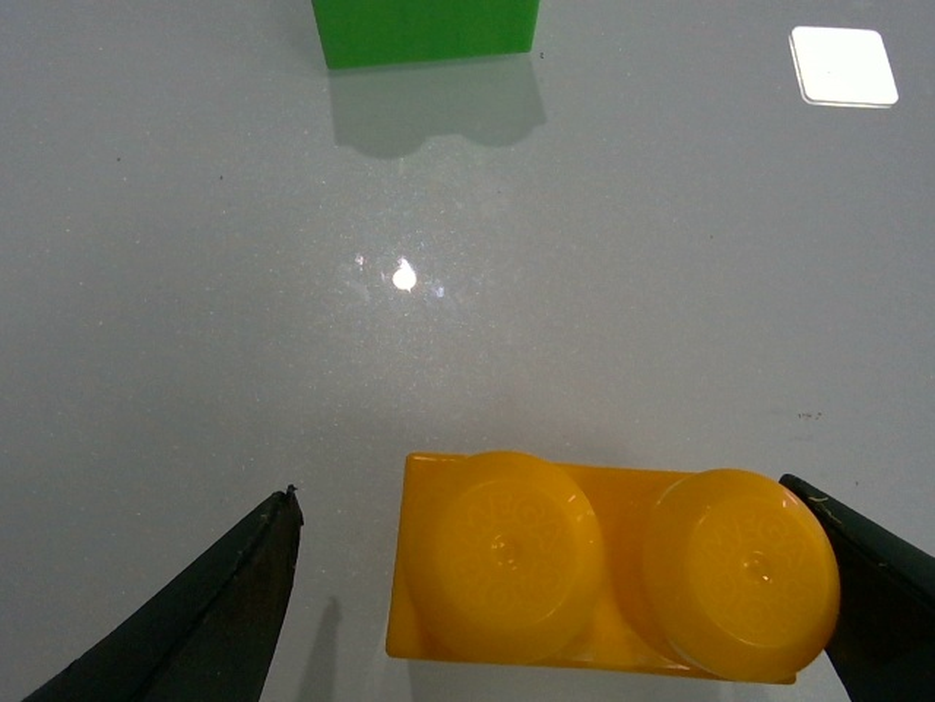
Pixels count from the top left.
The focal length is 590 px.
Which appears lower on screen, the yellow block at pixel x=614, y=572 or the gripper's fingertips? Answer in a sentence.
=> The yellow block at pixel x=614, y=572 is lower in the photo.
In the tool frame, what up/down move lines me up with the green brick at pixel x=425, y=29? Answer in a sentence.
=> In gripper coordinates, the vertical correction needed to align with the green brick at pixel x=425, y=29 is 6.8cm up.
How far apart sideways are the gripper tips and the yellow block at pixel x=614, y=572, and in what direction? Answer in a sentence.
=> The left/right displacement of the yellow block at pixel x=614, y=572 relative to the tool tip is 1.2cm to the right.
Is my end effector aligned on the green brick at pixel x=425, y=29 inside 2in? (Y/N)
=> N
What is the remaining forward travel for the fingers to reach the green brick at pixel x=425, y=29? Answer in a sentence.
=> Moving straight along its axis, the tool tip reaches the level of the green brick at pixel x=425, y=29 after 11.9cm.
